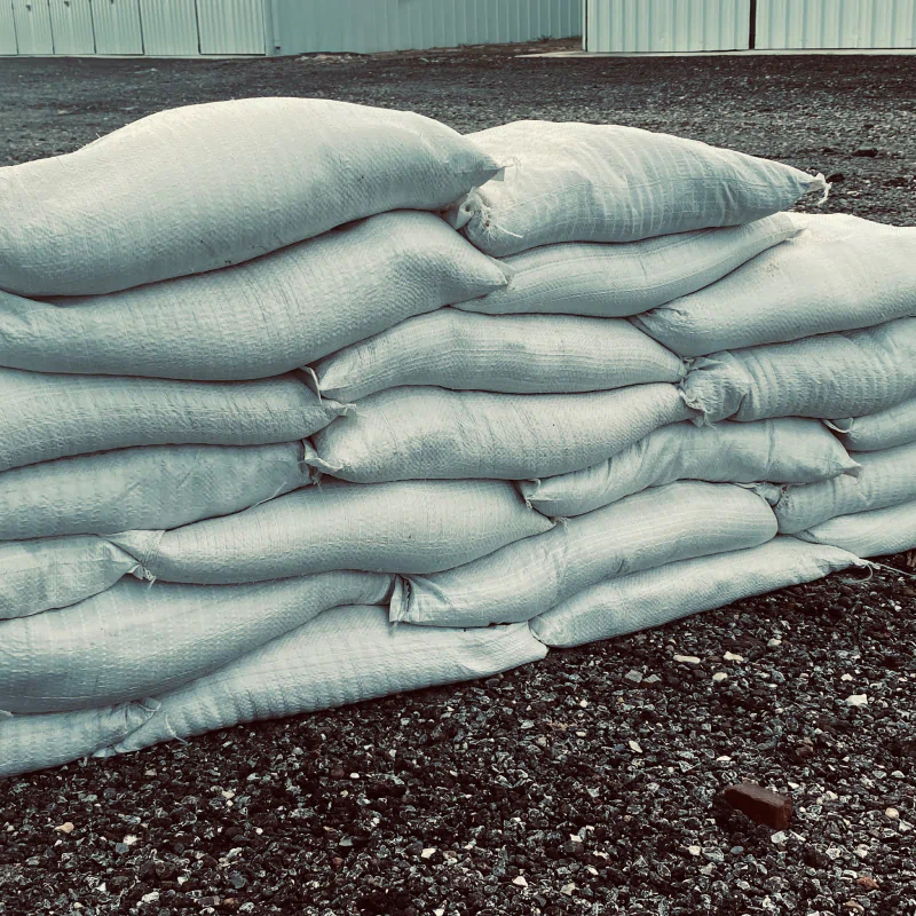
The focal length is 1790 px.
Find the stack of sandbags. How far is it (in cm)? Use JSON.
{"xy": [587, 384], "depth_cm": 234.1}
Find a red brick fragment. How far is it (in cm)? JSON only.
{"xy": [760, 804], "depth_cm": 205.2}
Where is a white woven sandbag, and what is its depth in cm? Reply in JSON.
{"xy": [334, 672], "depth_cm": 224.6}
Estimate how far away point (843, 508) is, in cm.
258.4
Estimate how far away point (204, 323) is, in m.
2.054
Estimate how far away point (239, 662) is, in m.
2.222
